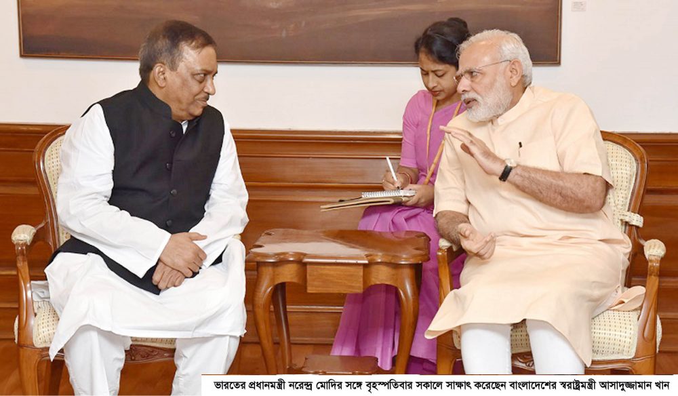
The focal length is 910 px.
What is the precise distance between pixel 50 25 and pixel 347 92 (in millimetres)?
1650

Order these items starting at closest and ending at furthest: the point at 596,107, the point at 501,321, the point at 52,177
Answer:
the point at 501,321 < the point at 52,177 < the point at 596,107

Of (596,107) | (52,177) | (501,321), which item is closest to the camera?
(501,321)

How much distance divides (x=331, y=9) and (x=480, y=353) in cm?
225

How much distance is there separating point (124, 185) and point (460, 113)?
5.21ft

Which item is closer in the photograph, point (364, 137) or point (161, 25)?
point (161, 25)

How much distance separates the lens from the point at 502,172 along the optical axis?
349 centimetres

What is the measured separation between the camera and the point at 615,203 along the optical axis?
3936 millimetres

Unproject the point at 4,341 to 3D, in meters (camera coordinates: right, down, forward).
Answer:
(-1.88, 0.81, 5.09)

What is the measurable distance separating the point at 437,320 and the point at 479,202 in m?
0.60

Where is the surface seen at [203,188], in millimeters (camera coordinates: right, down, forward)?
(-568, -41, 3807)

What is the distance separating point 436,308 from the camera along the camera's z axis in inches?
164

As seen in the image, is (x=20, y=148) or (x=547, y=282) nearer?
(x=547, y=282)

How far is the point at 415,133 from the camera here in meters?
4.38

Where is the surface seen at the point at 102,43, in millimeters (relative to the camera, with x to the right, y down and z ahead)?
(-1282, -840, 4914)

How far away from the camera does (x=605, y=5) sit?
4.81 meters

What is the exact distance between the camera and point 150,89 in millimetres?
3691

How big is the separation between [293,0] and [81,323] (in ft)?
7.37

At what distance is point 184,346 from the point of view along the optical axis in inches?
138

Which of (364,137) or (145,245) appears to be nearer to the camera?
(145,245)

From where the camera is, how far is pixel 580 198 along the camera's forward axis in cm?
351

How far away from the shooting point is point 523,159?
3.68m

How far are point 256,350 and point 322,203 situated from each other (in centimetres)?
90
